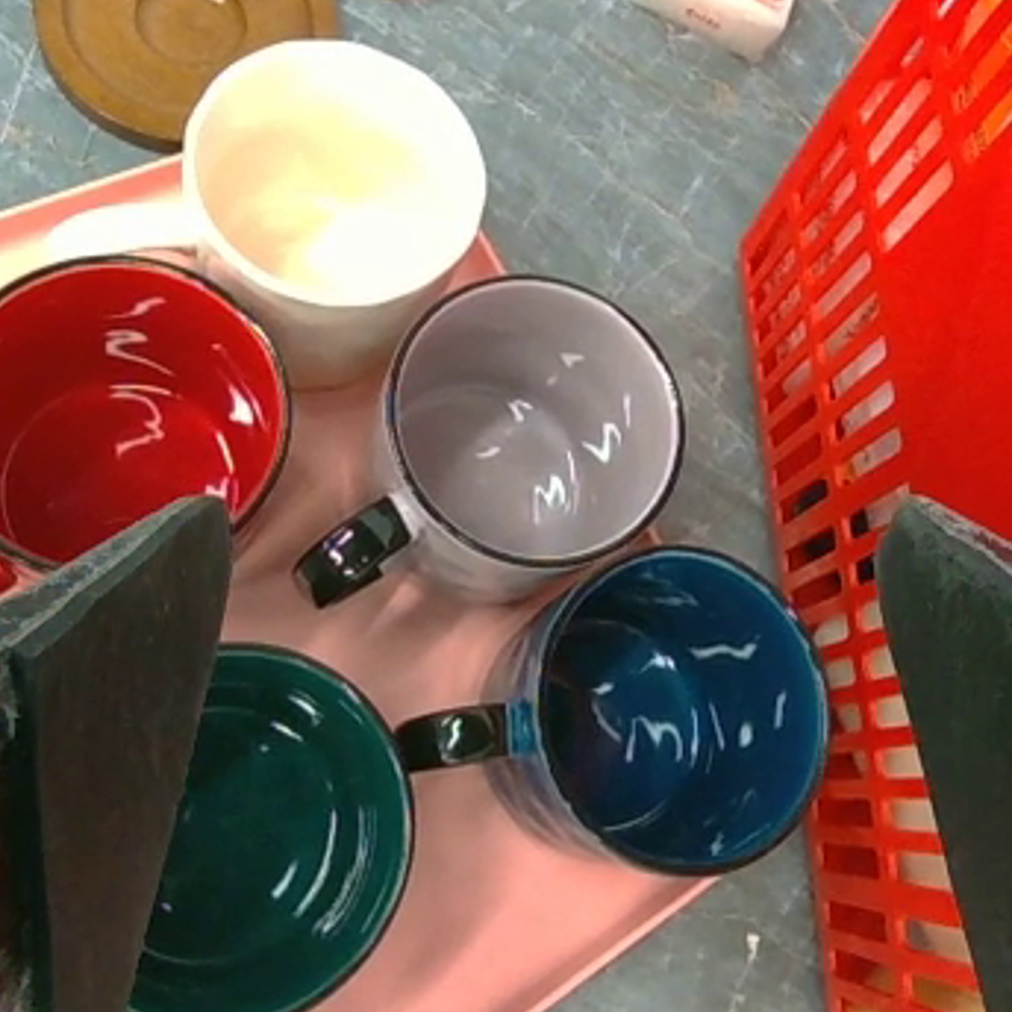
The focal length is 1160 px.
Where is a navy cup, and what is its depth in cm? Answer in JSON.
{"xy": [651, 725], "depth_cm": 39.5}
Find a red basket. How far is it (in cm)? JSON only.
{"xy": [978, 186], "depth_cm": 30.3}
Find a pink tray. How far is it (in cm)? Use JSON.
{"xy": [507, 922], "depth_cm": 36.3}
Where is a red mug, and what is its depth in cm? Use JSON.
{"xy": [110, 386], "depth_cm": 35.5}
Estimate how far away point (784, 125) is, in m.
0.515
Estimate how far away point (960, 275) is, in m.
0.309
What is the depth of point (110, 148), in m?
0.413
